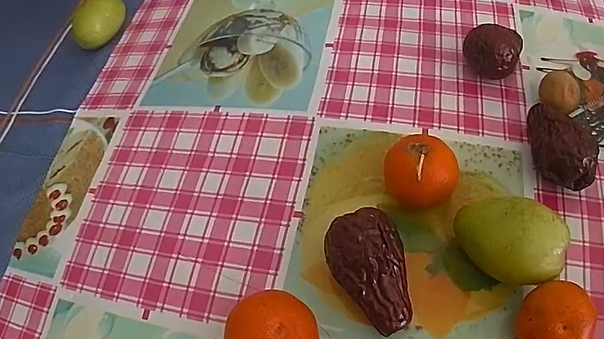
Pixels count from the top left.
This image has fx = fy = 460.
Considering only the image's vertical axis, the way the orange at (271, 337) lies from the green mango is down.
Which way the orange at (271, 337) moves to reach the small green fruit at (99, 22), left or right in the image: left.
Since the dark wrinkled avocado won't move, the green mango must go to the left in the image to meet it.
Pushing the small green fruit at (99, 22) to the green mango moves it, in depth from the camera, closer
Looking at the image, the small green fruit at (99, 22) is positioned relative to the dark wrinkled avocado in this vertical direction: up.
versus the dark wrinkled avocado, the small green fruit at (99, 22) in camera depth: farther
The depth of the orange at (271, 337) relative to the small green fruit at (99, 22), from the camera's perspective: closer.
